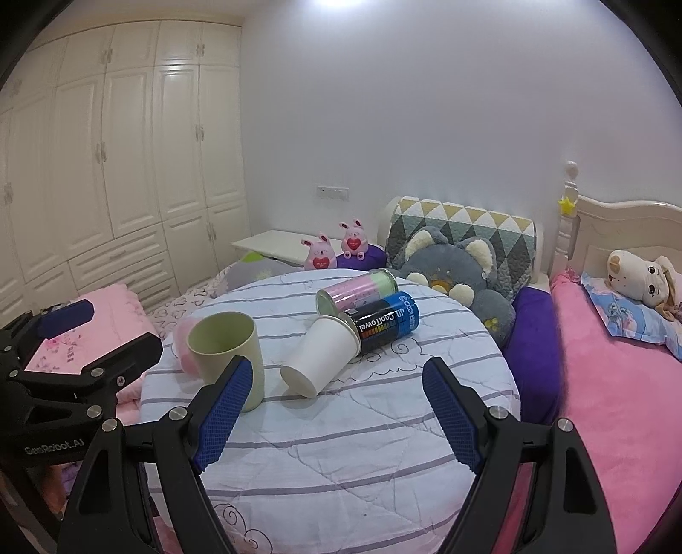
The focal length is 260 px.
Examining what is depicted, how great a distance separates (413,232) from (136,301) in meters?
1.382

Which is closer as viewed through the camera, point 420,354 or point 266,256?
point 420,354

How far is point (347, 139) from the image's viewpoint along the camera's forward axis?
129.0 centimetres

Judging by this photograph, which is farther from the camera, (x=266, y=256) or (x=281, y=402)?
(x=266, y=256)

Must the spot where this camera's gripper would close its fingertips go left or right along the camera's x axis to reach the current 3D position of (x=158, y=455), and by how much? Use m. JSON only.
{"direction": "left", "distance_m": 0.052}

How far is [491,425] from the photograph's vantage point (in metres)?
0.065

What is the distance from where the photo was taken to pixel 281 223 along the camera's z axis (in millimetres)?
1897

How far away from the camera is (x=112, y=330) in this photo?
72.3cm

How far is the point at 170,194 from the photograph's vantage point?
1.529 m

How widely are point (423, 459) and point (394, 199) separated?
1.201 m

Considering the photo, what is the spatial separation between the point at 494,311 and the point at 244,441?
0.791 meters

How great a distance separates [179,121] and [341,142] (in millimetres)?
1237

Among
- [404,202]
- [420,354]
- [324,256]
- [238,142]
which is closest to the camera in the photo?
[420,354]

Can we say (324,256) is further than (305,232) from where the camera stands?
No

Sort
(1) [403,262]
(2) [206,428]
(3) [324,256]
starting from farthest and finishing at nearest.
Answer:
(1) [403,262], (3) [324,256], (2) [206,428]

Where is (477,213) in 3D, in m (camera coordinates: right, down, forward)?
(0.604, -0.339, 0.980)

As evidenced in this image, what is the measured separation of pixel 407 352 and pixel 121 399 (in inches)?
29.15

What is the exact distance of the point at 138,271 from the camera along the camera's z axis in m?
1.490

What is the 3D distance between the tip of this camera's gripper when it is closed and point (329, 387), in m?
0.194

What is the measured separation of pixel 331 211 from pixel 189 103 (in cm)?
141.4

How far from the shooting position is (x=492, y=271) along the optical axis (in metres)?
0.844

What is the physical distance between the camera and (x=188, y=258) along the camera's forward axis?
1.798 metres

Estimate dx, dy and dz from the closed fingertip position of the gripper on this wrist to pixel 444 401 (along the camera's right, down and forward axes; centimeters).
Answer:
(4.0, 0.5, -4.2)

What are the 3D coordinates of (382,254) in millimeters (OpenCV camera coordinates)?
(208, -169, 1158)

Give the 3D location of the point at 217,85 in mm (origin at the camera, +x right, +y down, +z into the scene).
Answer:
(-945, -1641, 1438)

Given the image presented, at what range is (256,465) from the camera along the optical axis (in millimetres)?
208

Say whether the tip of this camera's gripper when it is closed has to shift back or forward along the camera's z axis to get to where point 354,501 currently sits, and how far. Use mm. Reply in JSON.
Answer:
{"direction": "forward", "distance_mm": 44}
